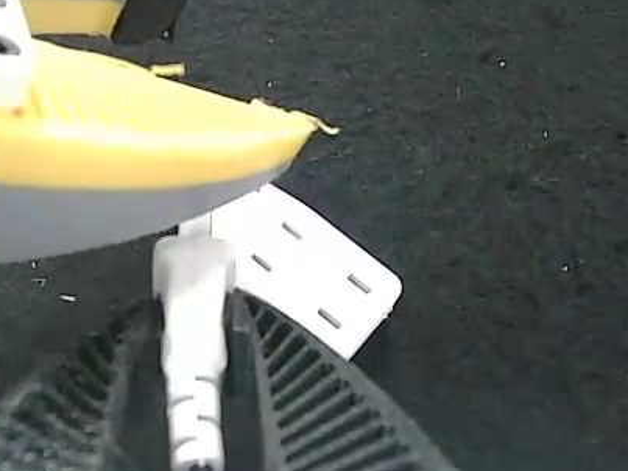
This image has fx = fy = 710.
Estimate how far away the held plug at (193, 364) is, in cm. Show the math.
True size ≈ 1.1 cm
Endpoints: (161, 364), (226, 364)
Apparent size = 226 − 161 = 65 px
Depth = focal length × true size ÷ apparent size = 710 × 1.1 ÷ 65 = 12.0 cm
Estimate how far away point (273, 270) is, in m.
0.173
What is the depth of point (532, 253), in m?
0.197
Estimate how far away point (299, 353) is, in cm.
11.1
